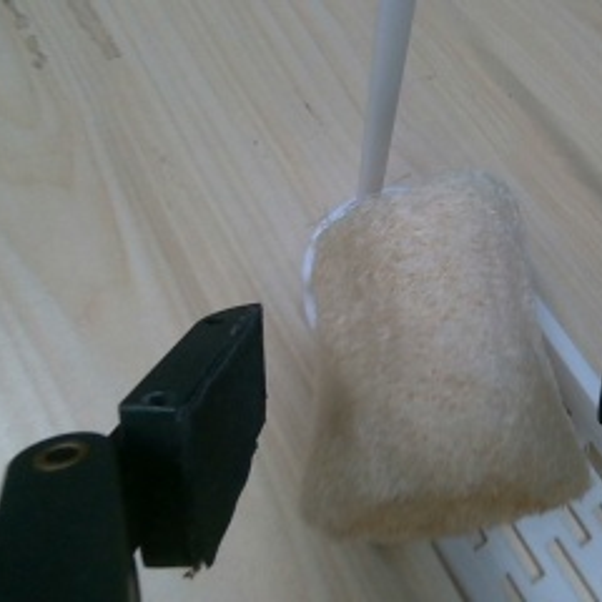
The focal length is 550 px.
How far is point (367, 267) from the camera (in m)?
0.123
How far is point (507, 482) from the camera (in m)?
0.107
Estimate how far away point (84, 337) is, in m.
0.171
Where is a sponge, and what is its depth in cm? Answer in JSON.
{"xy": [445, 452], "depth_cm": 10.7}
